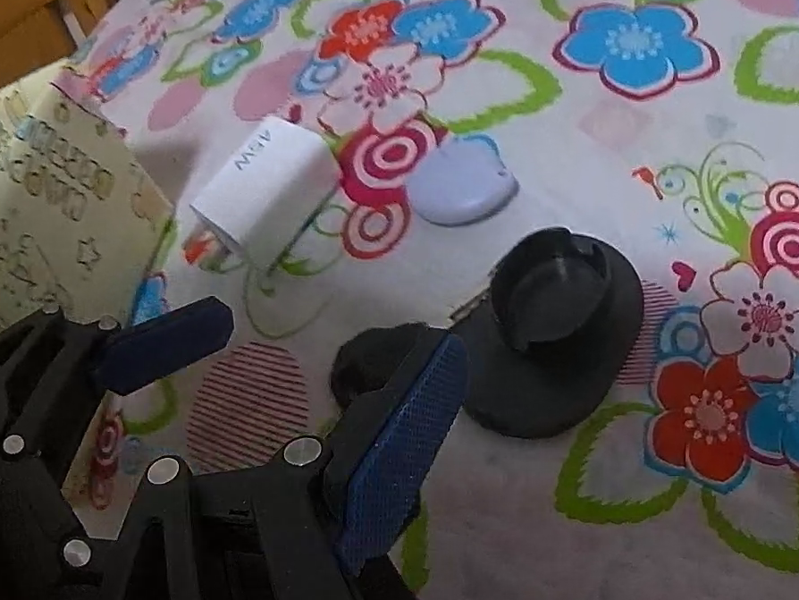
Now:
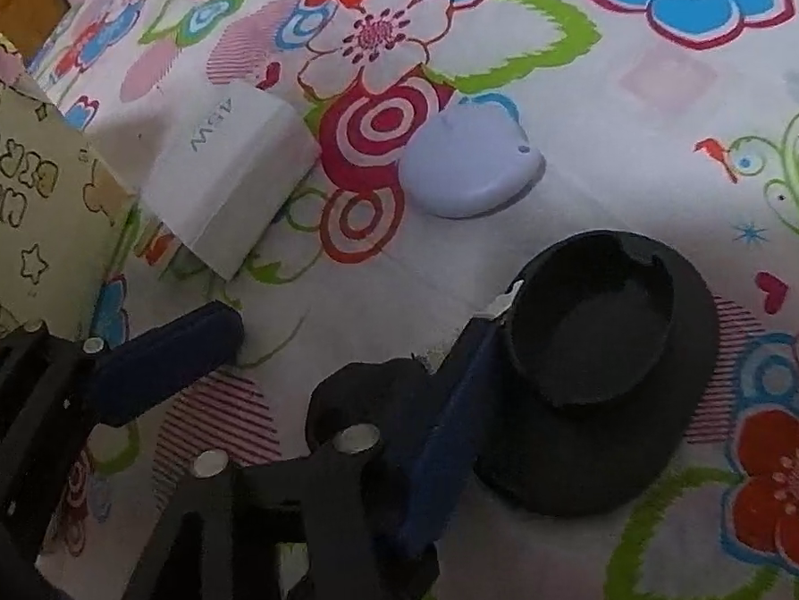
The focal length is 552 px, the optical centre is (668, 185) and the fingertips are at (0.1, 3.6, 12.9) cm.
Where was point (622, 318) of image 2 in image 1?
[571, 289]
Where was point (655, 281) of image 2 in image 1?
[593, 263]
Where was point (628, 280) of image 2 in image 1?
[574, 262]
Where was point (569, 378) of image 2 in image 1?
[532, 330]
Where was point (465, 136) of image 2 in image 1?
[456, 165]
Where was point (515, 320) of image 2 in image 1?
[493, 295]
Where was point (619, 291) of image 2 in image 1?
[567, 270]
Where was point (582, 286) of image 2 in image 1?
[543, 267]
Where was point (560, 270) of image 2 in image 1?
[527, 255]
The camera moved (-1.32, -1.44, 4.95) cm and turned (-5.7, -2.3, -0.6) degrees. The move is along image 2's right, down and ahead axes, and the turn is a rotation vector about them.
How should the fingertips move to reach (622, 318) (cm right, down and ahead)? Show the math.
Match in image 1: (571, 289)
Lens distortion: small
With the camera's turn undone = (571, 289) rotated by (5.7, 2.3, 0.6) degrees = (594, 232)
Shift in y = 232 − 318 = -86 px
Pixels from centre = 232 − 185 = 47 px
Depth = (focal length × move down − pixels from centre × move ahead) / shift = (552 × (-1.44) − 47 × 4.95) / (-86) = (-794.88 − 232.65) / (-86) = -1027.53 / (-86) = 11.9 cm
Right of the camera = (x − centre x) × depth / focal length = (622 − 668) × 11.9 / 552 = -1.0 cm
Down from the camera = (y − centre y) × depth / focal length = (318 − 185) × 11.9 / 552 = 2.9 cm
From the fingertips = (right, down, depth) − fingertips = (-1.0, 2.9, 11.9) − (0.1, 3.6, 12.9) = (-1.1, -0.7, -1.0) cm
Between the fingers? yes
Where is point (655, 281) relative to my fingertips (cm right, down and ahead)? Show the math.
Match in image 1: (593, 263)
Lens distortion: small
With the camera's turn undone = (593, 263) rotated by (5.7, 2.3, 0.6) degrees = (616, 207)
Shift in y = 207 − 281 = -74 px
Pixels from centre = 207 − 185 = 22 px
Depth = (focal length × move down − pixels from centre × move ahead) / shift = (552 × (-1.44) − 22 × 4.95) / (-74) = (-794.88 − 108.9) / (-74) = -903.78 / (-74) = 12.2 cm
Right of the camera = (x − centre x) × depth / focal length = (655 − 668) × 12.2 / 552 = -0.3 cm
Down from the camera = (y − centre y) × depth / focal length = (281 − 185) × 12.2 / 552 = 2.1 cm
From the fingertips = (right, down, depth) − fingertips = (-0.3, 2.1, 12.2) − (0.1, 3.6, 12.9) = (-0.4, -1.5, -0.7) cm
Between the fingers? maybe
